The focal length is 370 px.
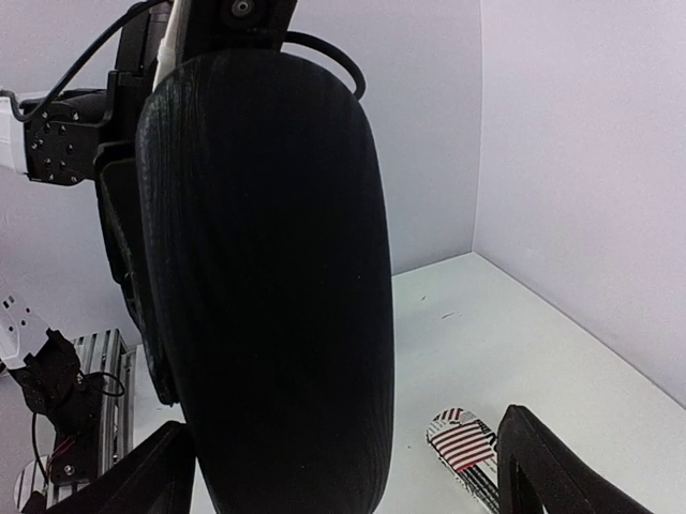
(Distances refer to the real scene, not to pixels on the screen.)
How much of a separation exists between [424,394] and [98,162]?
455mm

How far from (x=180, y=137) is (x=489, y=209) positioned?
2.457ft

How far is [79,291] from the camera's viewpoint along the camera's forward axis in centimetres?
51.7

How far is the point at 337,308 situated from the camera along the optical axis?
86 millimetres

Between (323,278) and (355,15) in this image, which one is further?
(355,15)

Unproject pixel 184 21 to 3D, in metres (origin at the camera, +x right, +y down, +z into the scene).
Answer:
(-0.047, -0.074, 0.092)

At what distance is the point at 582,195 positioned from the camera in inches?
19.57

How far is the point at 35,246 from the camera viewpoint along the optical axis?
0.456 m

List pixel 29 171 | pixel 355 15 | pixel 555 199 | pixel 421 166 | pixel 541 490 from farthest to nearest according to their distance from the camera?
1. pixel 421 166
2. pixel 555 199
3. pixel 355 15
4. pixel 29 171
5. pixel 541 490

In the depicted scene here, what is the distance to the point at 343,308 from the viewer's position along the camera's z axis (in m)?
0.087

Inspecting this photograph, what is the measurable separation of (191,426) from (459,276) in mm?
682

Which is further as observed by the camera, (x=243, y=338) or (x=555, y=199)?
(x=555, y=199)

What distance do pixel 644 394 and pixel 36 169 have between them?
72.7 centimetres

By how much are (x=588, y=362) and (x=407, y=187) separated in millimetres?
444

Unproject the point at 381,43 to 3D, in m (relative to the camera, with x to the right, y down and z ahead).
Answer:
(0.075, -0.352, 0.532)

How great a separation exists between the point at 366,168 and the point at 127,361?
23.53 inches

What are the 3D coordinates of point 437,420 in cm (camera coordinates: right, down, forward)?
(12.0, 19.1, 39.3)

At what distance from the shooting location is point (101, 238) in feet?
1.631

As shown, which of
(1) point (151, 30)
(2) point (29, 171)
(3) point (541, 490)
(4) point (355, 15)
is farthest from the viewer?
(4) point (355, 15)

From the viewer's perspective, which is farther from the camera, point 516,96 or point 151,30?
point 516,96

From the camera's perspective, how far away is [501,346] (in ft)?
1.706

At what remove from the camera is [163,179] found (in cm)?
6.6

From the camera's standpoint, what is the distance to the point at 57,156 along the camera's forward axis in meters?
0.185
